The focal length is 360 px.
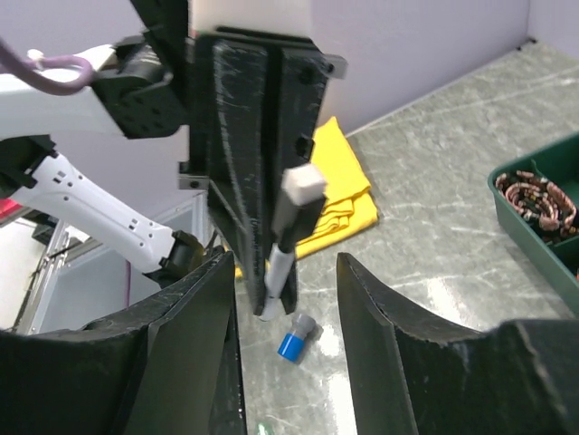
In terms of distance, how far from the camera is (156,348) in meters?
0.07

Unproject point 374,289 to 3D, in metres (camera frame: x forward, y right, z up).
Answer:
(0.101, 0.022, -0.021)

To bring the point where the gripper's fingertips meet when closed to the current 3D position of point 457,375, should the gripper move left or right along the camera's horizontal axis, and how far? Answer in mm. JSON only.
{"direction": "right", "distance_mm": 26}

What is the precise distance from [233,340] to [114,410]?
0.53 meters

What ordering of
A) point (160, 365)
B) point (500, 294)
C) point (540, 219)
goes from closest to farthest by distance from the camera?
point (160, 365) < point (540, 219) < point (500, 294)

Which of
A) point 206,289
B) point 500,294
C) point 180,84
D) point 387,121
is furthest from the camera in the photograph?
point 387,121

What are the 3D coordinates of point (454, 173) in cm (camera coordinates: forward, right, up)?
(57.8, 25.8, 6.9)

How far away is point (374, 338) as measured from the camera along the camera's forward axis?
7.6 cm

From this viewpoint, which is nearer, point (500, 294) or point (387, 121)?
point (500, 294)

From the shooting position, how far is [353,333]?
0.10 metres

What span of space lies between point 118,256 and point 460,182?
2.501 ft

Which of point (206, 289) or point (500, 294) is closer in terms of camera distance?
point (206, 289)

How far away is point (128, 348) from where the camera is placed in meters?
0.06

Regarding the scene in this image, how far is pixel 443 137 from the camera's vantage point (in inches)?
25.05

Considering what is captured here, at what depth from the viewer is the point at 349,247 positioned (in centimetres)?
57.9

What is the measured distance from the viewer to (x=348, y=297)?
0.12 meters

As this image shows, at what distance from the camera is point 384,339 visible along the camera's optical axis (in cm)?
6.8

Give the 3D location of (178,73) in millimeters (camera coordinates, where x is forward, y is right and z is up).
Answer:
(251, -83, 100)

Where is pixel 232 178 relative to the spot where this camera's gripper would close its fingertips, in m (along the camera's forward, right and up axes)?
(0.020, -0.025, 0.036)

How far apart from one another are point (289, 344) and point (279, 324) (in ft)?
0.20

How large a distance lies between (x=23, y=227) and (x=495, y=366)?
10.042ft

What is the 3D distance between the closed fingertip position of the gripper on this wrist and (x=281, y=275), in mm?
14

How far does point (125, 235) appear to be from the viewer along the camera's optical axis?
480 millimetres

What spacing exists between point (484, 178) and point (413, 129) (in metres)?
0.18

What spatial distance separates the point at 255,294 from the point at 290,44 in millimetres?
118

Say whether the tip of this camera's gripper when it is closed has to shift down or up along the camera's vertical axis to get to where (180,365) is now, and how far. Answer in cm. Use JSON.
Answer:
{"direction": "down", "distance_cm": 1.8}

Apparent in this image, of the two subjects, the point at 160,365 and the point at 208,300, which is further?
the point at 208,300
